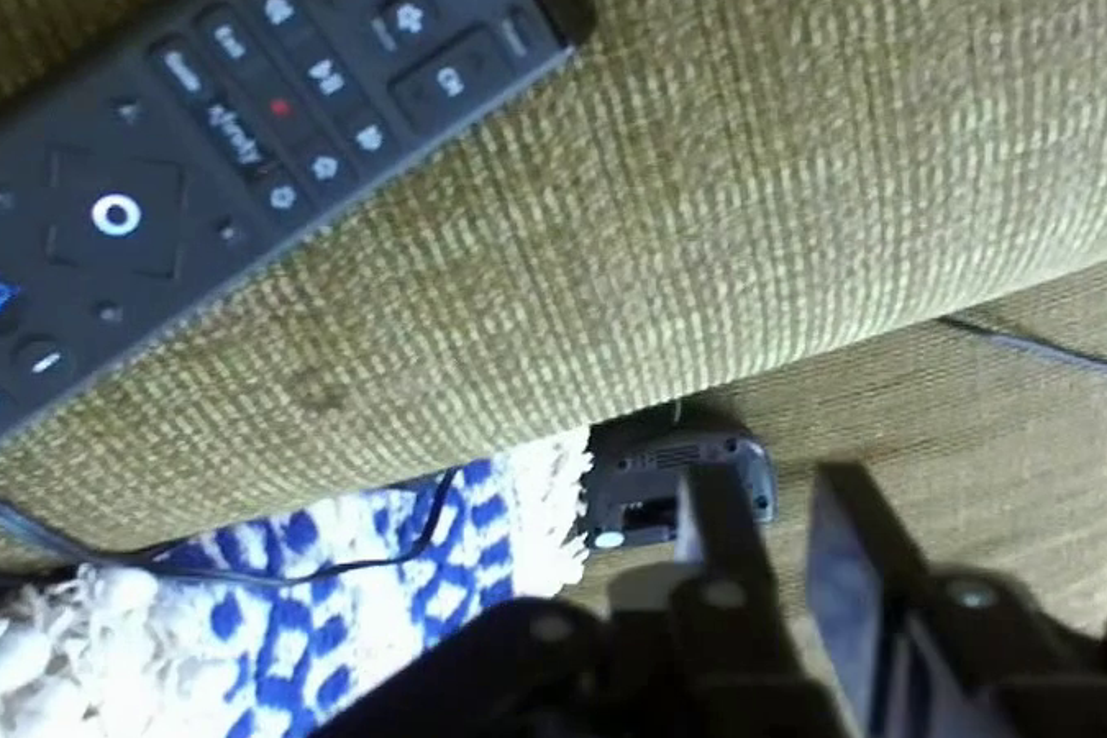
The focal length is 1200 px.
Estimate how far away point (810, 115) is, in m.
0.237
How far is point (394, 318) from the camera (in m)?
0.251
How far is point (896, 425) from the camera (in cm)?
60.3
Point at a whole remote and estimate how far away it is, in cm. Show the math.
Location: (386, 13)
Endpoints: (15, 101), (169, 325)
Span in pixels = √((169 - 15)² + (325 - 101)²) = 272 px
True span ≈ 4.3 cm
Depth = focal length · true span / span in pixels = 1200 · 4.3 / 272 = 19.0 cm
